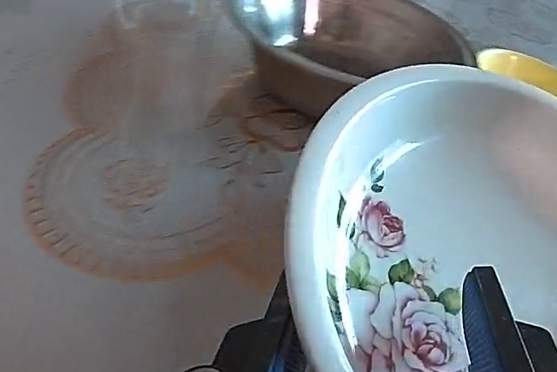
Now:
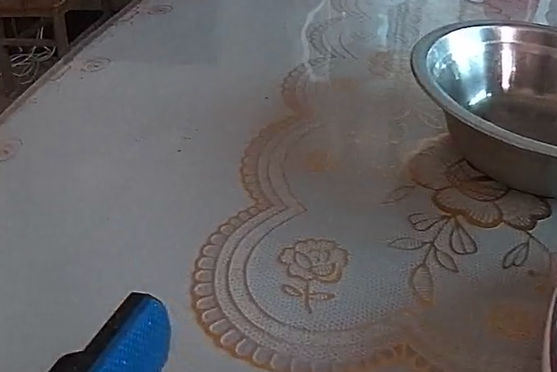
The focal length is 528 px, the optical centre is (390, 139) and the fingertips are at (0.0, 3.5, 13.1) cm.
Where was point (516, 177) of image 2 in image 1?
[316, 107]
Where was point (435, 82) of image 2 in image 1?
[244, 22]
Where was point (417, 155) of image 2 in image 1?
[226, 89]
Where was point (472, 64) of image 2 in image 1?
[280, 10]
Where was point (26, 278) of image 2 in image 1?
out of view
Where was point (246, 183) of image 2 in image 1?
[71, 110]
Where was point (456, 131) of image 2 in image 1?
[263, 65]
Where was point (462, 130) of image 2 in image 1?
[268, 63]
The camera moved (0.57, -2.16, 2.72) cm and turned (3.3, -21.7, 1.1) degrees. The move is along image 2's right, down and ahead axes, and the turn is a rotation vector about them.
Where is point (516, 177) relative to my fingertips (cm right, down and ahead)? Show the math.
Match in image 1: (316, 107)
Lens distortion: small
With the camera's turn undone = (316, 107) rotated by (-3.3, 21.7, -1.1) degrees = (519, 137)
Shift in y = 137 − 177 = -40 px
Pixels from centre = 137 − 139 = -2 px
Depth = (focal length × move down − pixels from centre × move ahead) ÷ shift = (528 × (-2.16) − (-2) × 2.72) ÷ (-40) = (-1140.48 − (-5.44)) ÷ (-40) = -1135.04 ÷ (-40) = 28.4 cm
Right of the camera ≈ 6.9 cm
Down from the camera ≈ 2.0 cm
From the fingertips = (right, down, depth) − fingertips = (6.9, 2.0, 28.4) − (0.0, 3.5, 13.1) = (6.9, -1.5, 15.3) cm
Between the fingers? no
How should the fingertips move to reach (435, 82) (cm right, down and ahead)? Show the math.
Match in image 1: (244, 22)
Lens distortion: too large to triangulate
Estimated depth ≈ 30.7 cm
Right of the camera = (x − centre x) × depth ÷ focal length = (435 − 390) × 30.7 ÷ 528 = 2.6 cm
Down from the camera = (y − centre y) × depth ÷ focal length = (82 − 139) × 30.7 ÷ 528 = -3.3 cm
From the fingertips = (right, down, depth) − fingertips = (2.6, -3.3, 30.7) − (0.0, 3.5, 13.1) = (2.6, -6.8, 17.6) cm
Between the fingers? no
